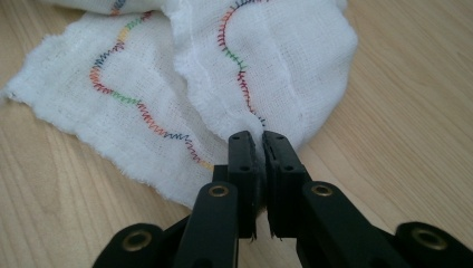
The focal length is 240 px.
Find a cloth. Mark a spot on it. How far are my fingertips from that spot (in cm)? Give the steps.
Where the fingertips would meet: pixel (255, 148), depth ~ 11.2 cm
Cloth: pixel (258, 53), depth ~ 11.1 cm
Ahead = object depth - fingertip depth = 11.1 - 11.2 = -0.1 cm
Right of the fingertips ~ 0.1 cm
Down from the fingertips ~ -4.4 cm
Straight-line distance = sqrt(ahead**2 + right**2 + down**2) = sqrt((-0.1)**2 + 0.1**2 + (-4.4)**2) = 4.4 cm
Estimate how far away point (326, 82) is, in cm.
11.5
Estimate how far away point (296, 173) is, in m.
0.071
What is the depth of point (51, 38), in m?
0.133
